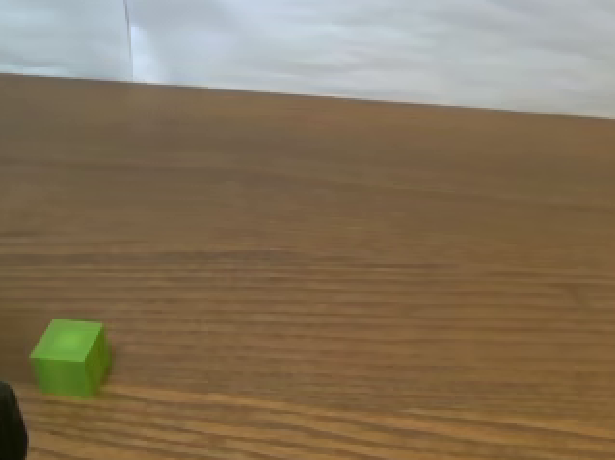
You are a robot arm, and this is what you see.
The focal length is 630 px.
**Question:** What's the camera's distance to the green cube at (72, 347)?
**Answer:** 307 mm

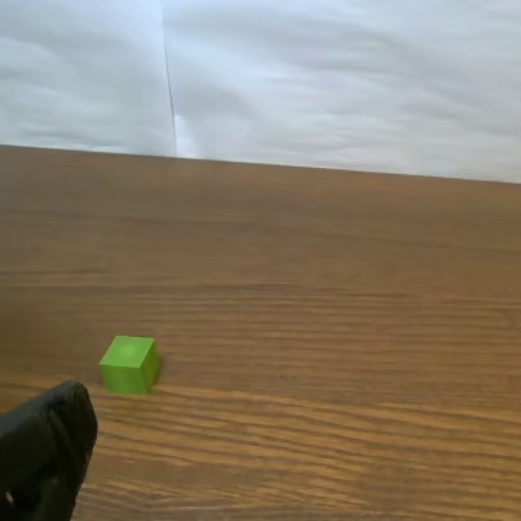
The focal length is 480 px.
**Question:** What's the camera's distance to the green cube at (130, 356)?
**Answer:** 307 mm

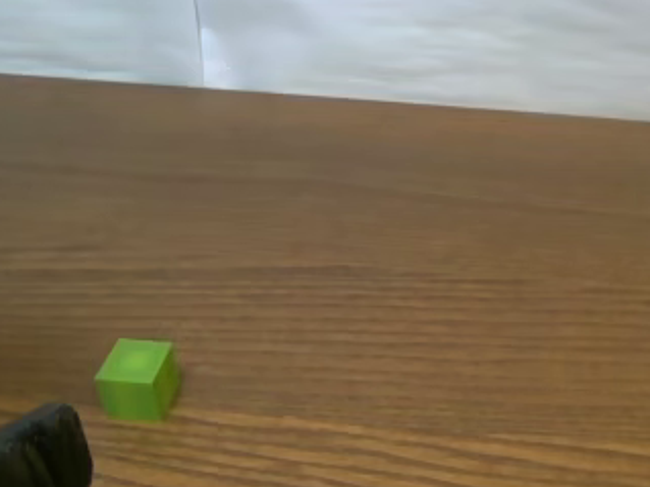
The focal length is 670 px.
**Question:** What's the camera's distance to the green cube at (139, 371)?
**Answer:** 305 mm

